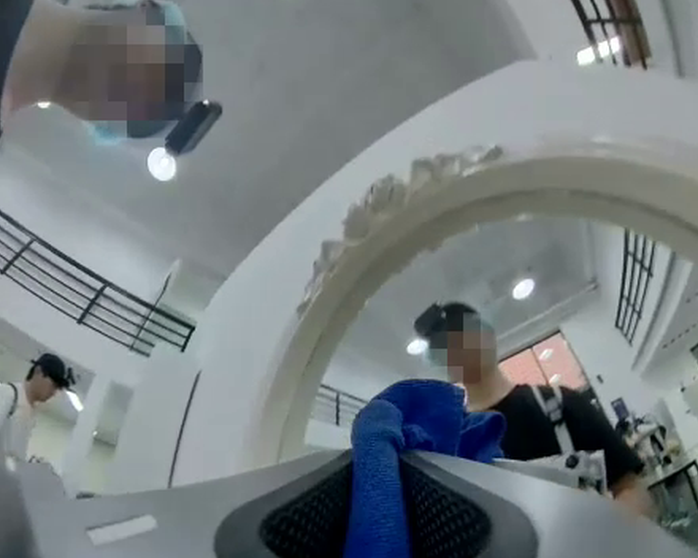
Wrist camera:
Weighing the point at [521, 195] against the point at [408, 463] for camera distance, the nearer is the point at [408, 463].
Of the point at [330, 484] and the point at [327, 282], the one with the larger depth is the point at [327, 282].
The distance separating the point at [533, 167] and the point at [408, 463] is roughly 24.1cm.
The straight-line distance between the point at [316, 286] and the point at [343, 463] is 26.0cm.
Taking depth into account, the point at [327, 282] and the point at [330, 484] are 26.3cm apart.
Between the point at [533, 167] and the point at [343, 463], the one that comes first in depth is the point at [343, 463].
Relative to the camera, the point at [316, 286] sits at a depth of 32.6cm.
